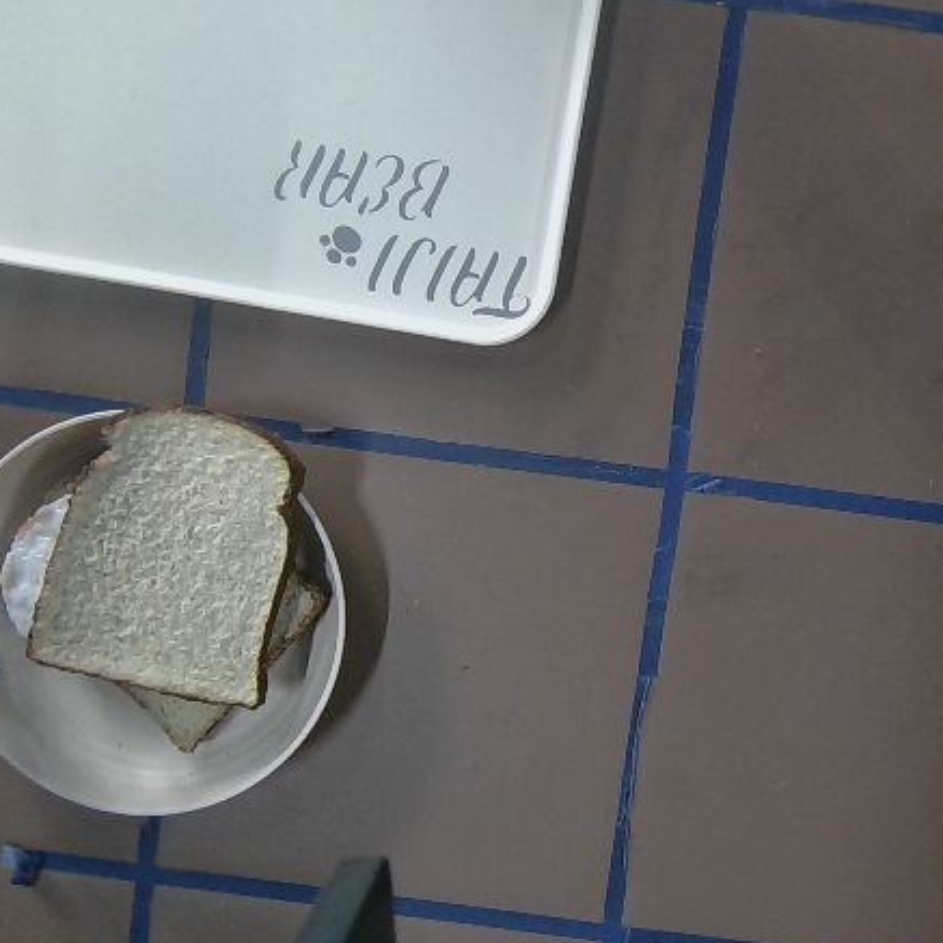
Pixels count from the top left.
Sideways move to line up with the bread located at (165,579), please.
About 0.223 metres to the left, I think.

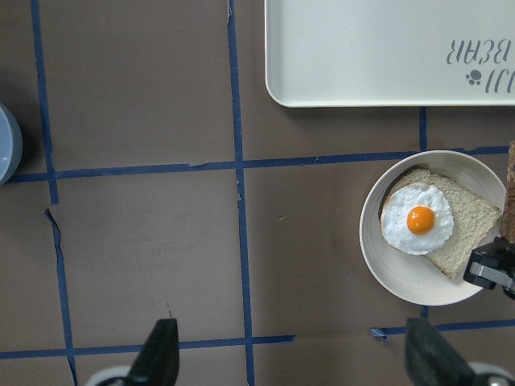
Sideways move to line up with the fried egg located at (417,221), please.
About 0.178 metres to the right, I think.

